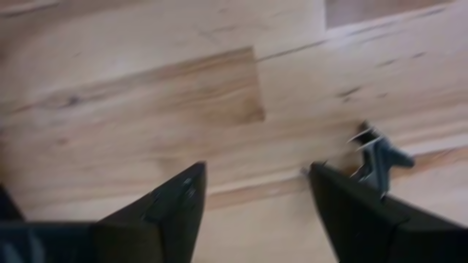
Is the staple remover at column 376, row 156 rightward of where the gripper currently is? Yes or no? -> yes
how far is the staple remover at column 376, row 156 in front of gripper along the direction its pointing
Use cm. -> 2.5 centimeters or so.
